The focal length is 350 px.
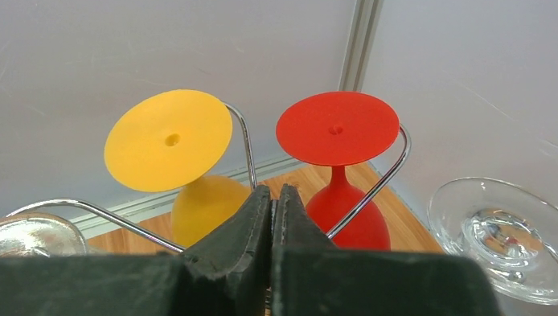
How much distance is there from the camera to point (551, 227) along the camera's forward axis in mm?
387

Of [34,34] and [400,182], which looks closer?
[34,34]

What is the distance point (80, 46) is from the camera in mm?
426

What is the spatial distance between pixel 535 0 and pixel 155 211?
57.8cm

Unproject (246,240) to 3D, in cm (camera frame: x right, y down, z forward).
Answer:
(-0.8, 2.1, 8.8)

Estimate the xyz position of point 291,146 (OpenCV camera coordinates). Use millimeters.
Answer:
(8, -7, 205)

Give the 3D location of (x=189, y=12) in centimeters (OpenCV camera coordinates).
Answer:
(-11.8, -19.3, 45.4)

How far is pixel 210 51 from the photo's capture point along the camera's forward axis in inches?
19.82

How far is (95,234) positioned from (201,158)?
0.43m

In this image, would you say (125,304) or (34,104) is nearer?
(125,304)

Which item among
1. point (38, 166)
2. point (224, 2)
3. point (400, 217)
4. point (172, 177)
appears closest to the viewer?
point (172, 177)

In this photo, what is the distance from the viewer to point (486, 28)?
39.7 centimetres

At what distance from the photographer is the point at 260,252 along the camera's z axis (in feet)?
0.29

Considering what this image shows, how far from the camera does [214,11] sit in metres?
0.47

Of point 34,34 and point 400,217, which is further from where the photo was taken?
point 400,217

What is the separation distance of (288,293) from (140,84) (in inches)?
20.19

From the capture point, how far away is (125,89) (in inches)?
19.19

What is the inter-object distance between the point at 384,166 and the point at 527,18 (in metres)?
0.34

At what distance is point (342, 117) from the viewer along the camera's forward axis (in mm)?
220

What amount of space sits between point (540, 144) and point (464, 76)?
0.12 meters

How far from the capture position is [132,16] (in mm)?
427

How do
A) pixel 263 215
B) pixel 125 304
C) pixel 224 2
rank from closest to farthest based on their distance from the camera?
1. pixel 125 304
2. pixel 263 215
3. pixel 224 2

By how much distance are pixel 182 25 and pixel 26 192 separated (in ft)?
1.16
